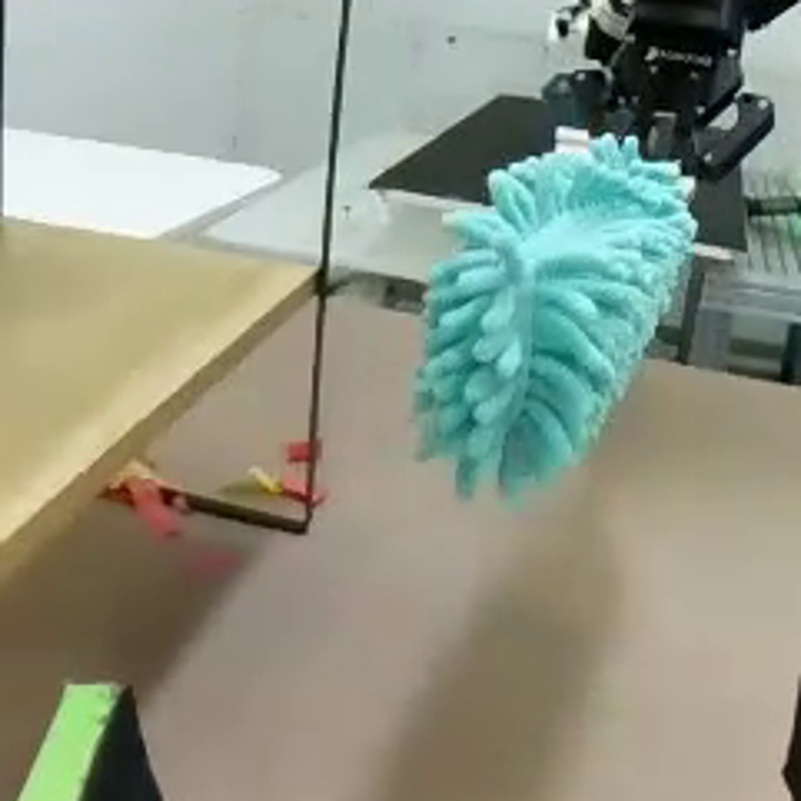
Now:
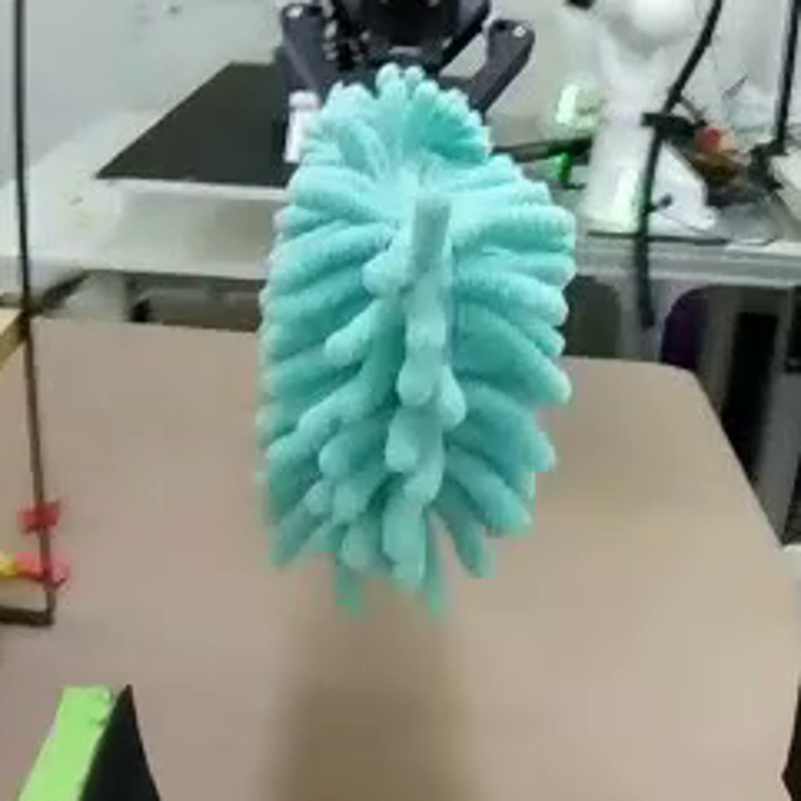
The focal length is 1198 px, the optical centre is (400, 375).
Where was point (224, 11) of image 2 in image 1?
[498, 45]
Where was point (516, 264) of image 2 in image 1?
moved
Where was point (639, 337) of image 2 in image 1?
out of view
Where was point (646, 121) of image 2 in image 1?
out of view
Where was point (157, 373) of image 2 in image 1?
[414, 355]
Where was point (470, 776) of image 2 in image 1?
[635, 693]
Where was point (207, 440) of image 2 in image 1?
hidden
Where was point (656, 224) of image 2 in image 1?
out of view
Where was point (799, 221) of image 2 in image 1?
out of view
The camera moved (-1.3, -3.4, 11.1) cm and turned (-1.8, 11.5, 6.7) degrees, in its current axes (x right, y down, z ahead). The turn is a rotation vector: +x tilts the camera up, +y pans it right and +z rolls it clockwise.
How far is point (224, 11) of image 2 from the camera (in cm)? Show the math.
In image 1: (498, 45)
Lens distortion: too large to triangulate
Depth by eye ≈ 322.1 cm
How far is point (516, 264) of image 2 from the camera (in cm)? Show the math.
In image 1: it moved, so can't triangulate
Depth by eye ≈ 23.4 cm
